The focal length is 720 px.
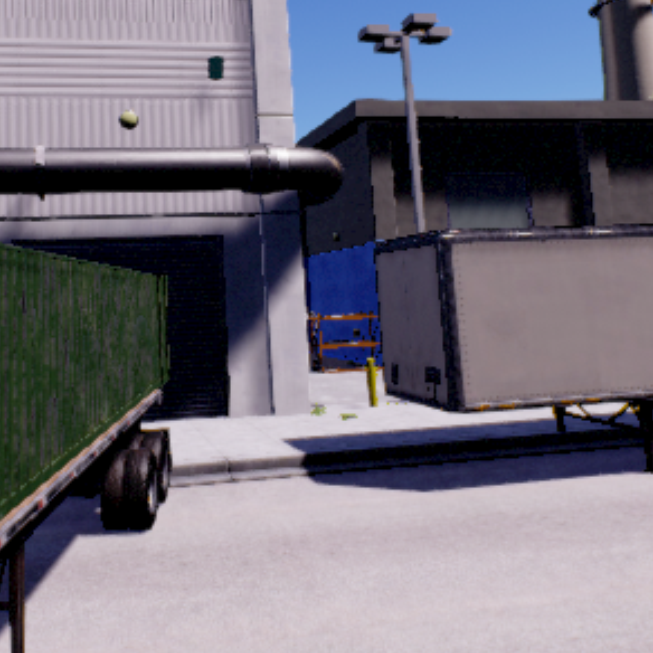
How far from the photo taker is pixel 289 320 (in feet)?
58.8

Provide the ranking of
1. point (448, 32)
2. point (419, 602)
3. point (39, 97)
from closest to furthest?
point (419, 602), point (39, 97), point (448, 32)

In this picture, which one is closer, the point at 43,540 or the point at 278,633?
the point at 278,633

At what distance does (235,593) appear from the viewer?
8.17 meters

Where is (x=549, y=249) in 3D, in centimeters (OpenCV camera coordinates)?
(351, -137, 1248)

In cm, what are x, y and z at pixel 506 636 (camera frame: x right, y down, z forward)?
(150, 268, 741)

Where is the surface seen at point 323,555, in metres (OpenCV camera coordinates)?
(-0.15, 2.67, 9.35)

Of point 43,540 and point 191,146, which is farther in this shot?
point 191,146

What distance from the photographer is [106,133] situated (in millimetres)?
16401

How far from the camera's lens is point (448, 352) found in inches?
472

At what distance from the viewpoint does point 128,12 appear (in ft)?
54.0

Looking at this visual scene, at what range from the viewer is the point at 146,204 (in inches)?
662

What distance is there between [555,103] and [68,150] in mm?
23514

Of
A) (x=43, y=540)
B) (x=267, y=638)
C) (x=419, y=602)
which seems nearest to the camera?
(x=267, y=638)

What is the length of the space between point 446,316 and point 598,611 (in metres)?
4.92

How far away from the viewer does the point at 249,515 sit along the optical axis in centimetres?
1092

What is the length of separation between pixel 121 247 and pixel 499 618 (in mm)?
12212

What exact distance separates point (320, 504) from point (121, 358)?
12.3 feet

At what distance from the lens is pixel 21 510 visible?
5.75 metres

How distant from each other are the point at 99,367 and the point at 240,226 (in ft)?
30.6

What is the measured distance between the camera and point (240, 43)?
1748 centimetres

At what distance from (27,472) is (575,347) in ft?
30.4

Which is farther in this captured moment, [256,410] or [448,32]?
[448,32]
